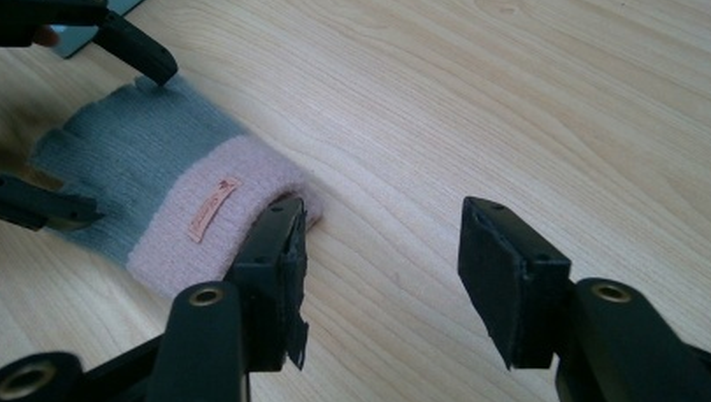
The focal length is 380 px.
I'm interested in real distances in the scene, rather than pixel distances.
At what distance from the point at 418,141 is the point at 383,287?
87 mm

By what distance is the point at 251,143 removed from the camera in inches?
7.60

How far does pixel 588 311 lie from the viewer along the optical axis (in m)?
0.064

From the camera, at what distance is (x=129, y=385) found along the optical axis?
6.1 centimetres

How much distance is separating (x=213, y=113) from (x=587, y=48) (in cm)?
24.0

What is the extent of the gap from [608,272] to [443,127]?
11.3 cm

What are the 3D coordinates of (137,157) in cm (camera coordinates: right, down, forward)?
(-11.7, -2.4, 20.3)

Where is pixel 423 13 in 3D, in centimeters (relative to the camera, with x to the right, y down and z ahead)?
(4.8, -13.2, 26.8)

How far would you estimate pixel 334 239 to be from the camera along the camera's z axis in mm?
199

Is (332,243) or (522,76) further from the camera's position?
(522,76)

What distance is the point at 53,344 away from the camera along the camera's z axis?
0.182 metres

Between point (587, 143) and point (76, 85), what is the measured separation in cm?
32.7

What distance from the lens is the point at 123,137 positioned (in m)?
0.208

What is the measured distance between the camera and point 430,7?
27.0 centimetres

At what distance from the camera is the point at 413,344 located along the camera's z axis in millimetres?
176

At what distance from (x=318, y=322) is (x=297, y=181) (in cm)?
6.8

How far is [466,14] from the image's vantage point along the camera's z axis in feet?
0.870

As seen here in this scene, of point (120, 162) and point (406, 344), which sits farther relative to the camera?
point (120, 162)

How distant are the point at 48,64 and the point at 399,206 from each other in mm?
267

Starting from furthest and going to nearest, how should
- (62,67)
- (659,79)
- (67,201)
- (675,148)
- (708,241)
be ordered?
(62,67)
(659,79)
(675,148)
(708,241)
(67,201)

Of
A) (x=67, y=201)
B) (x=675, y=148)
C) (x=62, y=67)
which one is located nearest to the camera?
(x=67, y=201)

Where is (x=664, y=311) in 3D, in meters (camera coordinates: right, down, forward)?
(0.143, 0.051, 0.177)

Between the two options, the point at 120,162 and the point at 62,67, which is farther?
the point at 62,67
